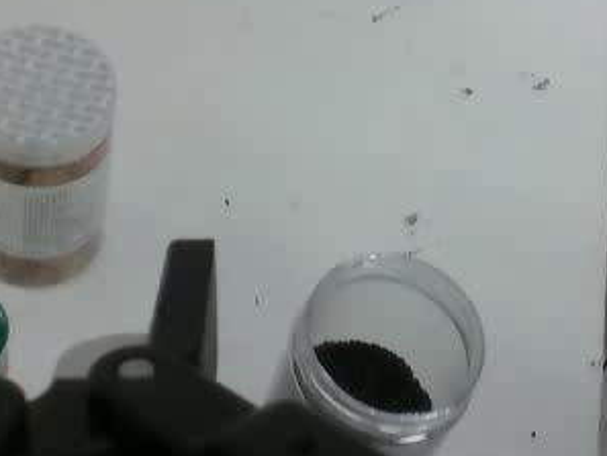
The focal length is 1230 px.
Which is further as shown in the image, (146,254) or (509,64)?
(509,64)

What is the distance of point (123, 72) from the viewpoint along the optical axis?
670 millimetres

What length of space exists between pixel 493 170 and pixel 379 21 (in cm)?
11.7

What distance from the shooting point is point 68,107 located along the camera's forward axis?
506 millimetres

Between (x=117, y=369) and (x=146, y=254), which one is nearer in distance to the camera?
(x=117, y=369)

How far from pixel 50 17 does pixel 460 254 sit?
0.261 m

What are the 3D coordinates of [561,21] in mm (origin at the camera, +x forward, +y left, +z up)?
(749, -157, 126)

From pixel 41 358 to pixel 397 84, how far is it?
0.841 ft

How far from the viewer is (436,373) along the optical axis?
421 millimetres

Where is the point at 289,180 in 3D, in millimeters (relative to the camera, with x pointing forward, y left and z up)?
(651, 8, 25)

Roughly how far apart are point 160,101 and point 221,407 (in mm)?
542

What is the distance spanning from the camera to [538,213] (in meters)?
0.668

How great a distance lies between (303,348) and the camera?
409mm

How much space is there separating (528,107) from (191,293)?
56.6 centimetres

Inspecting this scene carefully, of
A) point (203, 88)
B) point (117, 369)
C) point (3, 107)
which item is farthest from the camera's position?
point (203, 88)

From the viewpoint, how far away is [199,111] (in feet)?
2.180

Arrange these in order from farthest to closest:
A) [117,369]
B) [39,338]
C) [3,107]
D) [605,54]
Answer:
[605,54] > [39,338] > [3,107] > [117,369]

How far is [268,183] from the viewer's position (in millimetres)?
648

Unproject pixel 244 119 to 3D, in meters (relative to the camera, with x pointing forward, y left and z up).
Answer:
(0.667, 0.032, 0.059)

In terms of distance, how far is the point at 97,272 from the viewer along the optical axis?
1.975 feet

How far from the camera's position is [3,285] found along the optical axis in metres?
0.588

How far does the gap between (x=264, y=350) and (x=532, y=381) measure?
132mm
